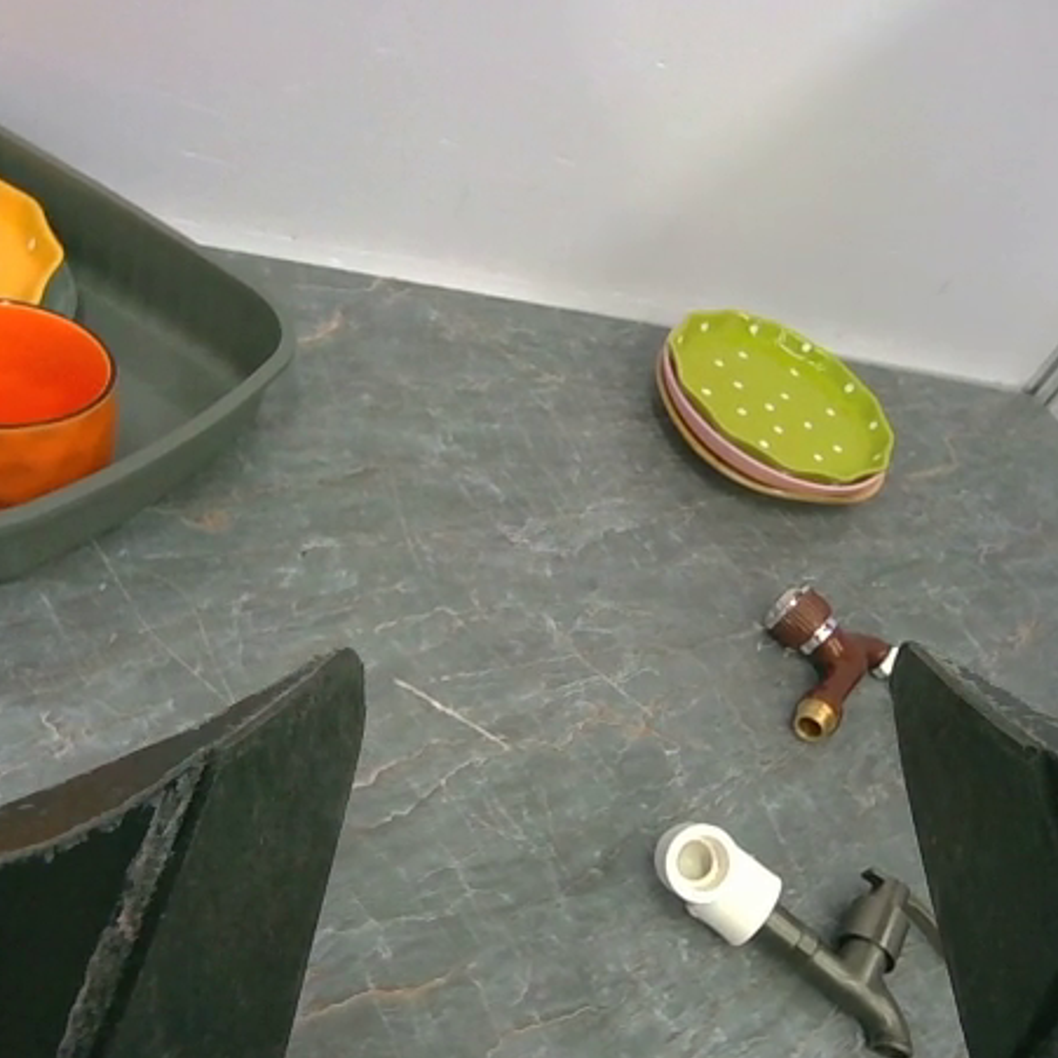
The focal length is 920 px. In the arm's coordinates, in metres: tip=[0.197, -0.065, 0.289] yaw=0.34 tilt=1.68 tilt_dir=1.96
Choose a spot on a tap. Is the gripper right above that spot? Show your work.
Tap: at (862, 941)
Where the gripper would land: below the picture
Error right in the picture ≈ 0.217 m
Error up in the picture ≈ 0.096 m
Picture right, in the arm's axes = (cos(yaw), sin(yaw)) = (cos(0.34), sin(0.34)) = (0.943, 0.333)
Picture up, in the arm's axes = (-sin(yaw), cos(yaw)) = (-0.333, 0.943)
Move = error right × picture right + error up × picture up = 0.217 × (0.943, 0.333) + 0.096 × (-0.333, 0.943) = (0.173, 0.163) m
Goal = tip + move = (0.197, -0.065) + (0.173, 0.163) = (0.370, 0.098) m
Distance to move = √(0.173² + 0.163²) = 0.238 m
Lined up (within 0.02 m)? 0.238 ≥ 0.02, so no
